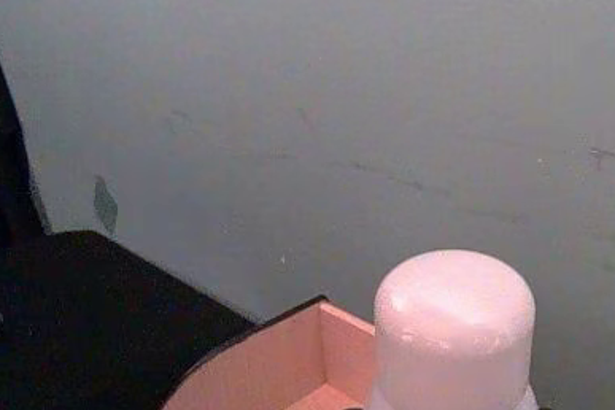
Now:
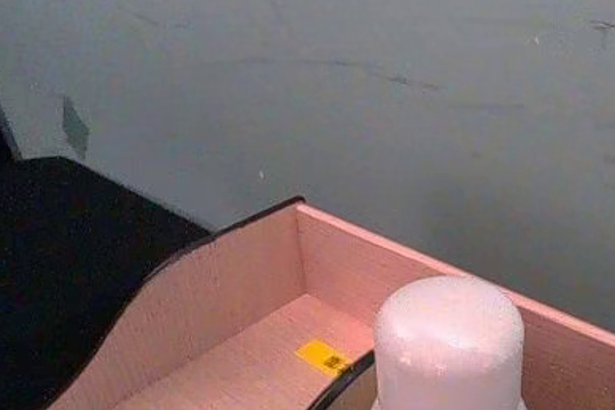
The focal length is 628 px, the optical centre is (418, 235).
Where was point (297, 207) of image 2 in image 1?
[321, 306]
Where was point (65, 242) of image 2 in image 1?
[94, 317]
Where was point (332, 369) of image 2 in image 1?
out of view
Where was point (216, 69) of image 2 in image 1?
[245, 162]
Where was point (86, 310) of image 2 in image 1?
[113, 387]
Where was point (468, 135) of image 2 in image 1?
[477, 238]
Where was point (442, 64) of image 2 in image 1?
[454, 174]
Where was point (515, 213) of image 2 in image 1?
hidden
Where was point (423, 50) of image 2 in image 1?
[437, 160]
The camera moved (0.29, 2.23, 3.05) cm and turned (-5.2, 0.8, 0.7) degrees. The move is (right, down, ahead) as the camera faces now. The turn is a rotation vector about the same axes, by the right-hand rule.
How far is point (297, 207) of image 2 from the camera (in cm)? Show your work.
In image 1: (321, 306)
Lens distortion: small
Without the rotation = (321, 306) rotated by (5.2, -0.8, -0.7) degrees = (313, 250)
Shift in y = 250 − 207 = 43 px
Pixels from centre = 250 − 235 = 15 px
Depth = (focal length × move down − pixels from centre × move ahead) / shift = (628 × 2.23 − 15 × 3.05) / 43 = (1400.44 − 45.75) / 43 = 1354.69 / 43 = 31.5 cm
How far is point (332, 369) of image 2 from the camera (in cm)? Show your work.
In image 1: out of view, so can't triangulate
Depth by eye ≈ 29.0 cm
